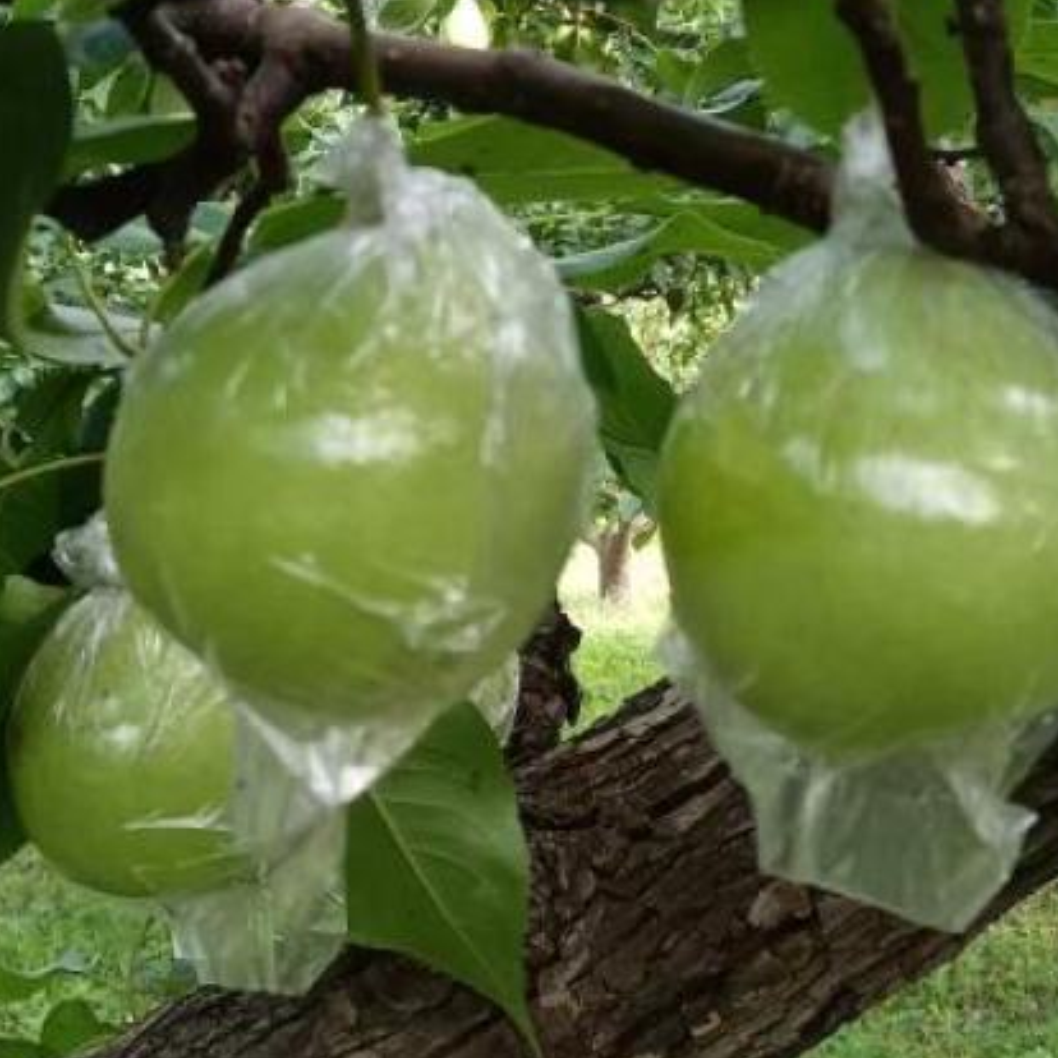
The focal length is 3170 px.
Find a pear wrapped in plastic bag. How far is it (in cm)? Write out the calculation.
Location: (890, 553)
Edge pixels: (870, 123), (895, 913)
Size in pixels = sqrt((895 - 870)^2 + (913 - 123)^2) = 790 px
Real size: about 13.2 cm
Depth = focal length * real size / size in pixels = 3170 * 13.2 / 790 = 53.0 cm
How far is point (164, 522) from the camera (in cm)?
52.8
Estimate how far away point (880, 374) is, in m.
0.522
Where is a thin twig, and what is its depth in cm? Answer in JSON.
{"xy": [990, 52], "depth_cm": 51.3}
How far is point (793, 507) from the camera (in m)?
0.516
